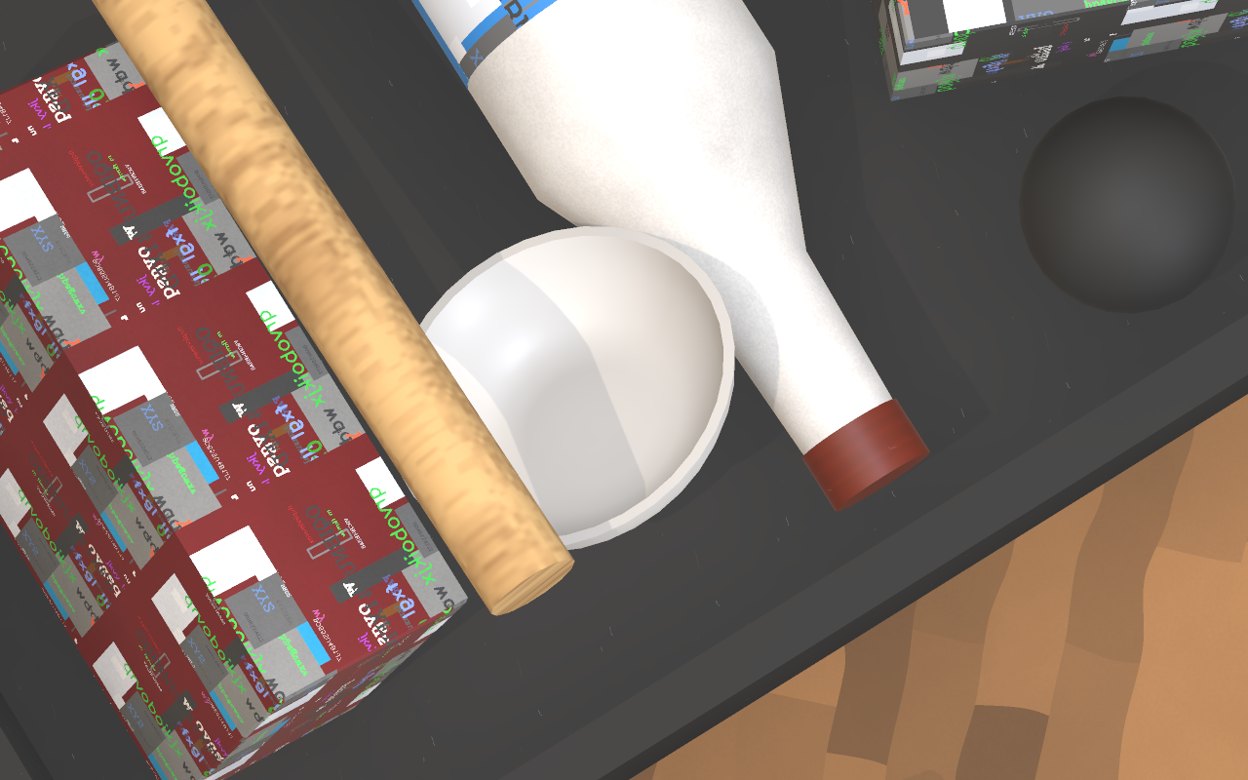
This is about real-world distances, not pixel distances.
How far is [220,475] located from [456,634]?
0.119 m

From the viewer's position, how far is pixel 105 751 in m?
1.297

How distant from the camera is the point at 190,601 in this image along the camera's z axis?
1.207 metres

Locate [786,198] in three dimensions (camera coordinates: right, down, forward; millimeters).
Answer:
(44, -51, 1269)

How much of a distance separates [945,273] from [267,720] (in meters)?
0.241

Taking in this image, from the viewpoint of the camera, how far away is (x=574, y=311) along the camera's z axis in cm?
128.0

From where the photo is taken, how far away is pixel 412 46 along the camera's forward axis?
132.7cm

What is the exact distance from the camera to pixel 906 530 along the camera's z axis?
1.234m

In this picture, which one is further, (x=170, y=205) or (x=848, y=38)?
(x=848, y=38)

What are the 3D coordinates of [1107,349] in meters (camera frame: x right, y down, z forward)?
(0.134, -0.011, 1.314)

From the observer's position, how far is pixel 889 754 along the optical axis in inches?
51.19

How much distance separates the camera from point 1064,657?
1.304 metres

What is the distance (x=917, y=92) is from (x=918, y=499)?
4.48 inches

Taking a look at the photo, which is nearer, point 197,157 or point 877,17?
point 197,157

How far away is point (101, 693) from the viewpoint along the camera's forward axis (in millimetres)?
1300

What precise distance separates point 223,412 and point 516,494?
0.082m

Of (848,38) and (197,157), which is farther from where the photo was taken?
(848,38)

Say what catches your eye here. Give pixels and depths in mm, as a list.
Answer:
- bowl [592, 370]: 1275 mm
